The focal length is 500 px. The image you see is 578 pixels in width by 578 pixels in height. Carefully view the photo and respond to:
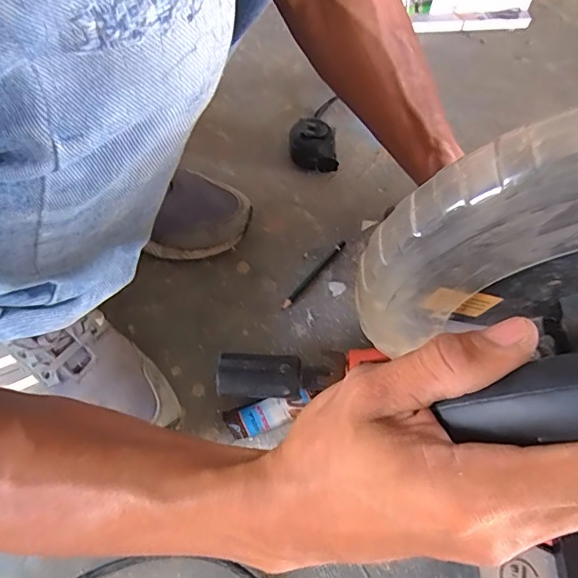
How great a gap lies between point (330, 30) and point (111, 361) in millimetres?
322

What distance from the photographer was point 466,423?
0.182 metres

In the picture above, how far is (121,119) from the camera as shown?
0.176m

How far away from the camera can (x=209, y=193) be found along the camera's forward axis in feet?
1.789

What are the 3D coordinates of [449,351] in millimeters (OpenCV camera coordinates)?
(57, 22, 177)

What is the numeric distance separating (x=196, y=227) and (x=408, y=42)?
26.4 cm

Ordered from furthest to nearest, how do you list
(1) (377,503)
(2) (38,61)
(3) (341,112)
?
(3) (341,112) → (1) (377,503) → (2) (38,61)

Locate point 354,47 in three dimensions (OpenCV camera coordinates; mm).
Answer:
(49, -182, 377)

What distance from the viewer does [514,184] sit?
0.200m

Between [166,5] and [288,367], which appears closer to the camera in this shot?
[166,5]

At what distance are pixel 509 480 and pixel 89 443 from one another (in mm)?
193

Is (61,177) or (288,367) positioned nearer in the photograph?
(61,177)

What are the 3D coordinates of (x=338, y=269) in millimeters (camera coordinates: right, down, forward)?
(55, -22, 559)

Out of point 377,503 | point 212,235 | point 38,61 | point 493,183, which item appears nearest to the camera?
point 38,61

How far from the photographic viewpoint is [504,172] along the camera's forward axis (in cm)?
20.3

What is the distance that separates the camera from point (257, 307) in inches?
21.14

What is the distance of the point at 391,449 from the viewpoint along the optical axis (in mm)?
175

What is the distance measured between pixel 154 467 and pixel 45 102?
0.530ft

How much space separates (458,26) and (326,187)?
37.1 centimetres

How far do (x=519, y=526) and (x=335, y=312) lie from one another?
37.0 cm

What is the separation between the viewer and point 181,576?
0.417 meters

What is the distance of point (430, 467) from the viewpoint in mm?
168

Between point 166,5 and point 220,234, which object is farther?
point 220,234
